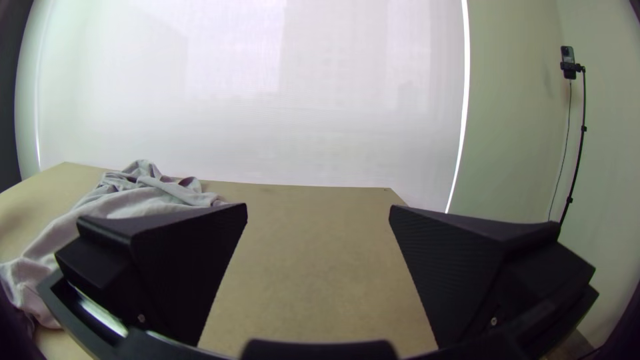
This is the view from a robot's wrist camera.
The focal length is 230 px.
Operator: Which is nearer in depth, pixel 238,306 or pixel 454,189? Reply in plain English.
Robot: Looks like pixel 238,306.
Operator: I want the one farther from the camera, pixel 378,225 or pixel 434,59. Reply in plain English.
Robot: I think pixel 434,59.
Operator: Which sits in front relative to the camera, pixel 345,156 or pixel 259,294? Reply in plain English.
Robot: Pixel 259,294 is closest.
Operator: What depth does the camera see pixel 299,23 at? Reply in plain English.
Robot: Roughly 51.9 cm.
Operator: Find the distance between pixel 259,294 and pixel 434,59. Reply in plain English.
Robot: Straight line: 70.0 cm.
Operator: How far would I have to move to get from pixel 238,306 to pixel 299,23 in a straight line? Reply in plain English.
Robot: Roughly 59.4 cm in a straight line.
